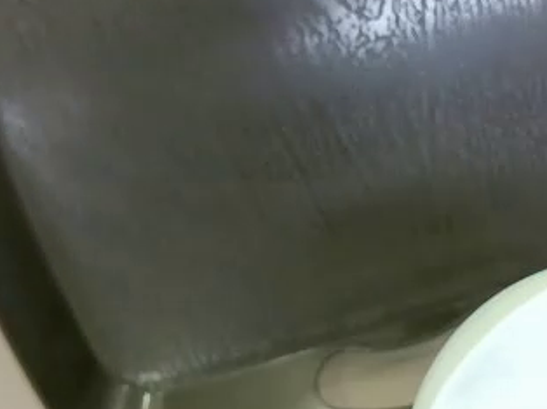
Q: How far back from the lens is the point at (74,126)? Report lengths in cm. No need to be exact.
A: Looks like 22 cm.
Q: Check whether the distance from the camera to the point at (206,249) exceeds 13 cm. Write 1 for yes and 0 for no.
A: 1
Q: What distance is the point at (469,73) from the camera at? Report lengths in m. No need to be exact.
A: 0.21 m, roughly.
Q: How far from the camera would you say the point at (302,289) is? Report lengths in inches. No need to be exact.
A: Around 9 in.
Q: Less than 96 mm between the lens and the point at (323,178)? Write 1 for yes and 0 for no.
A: 0
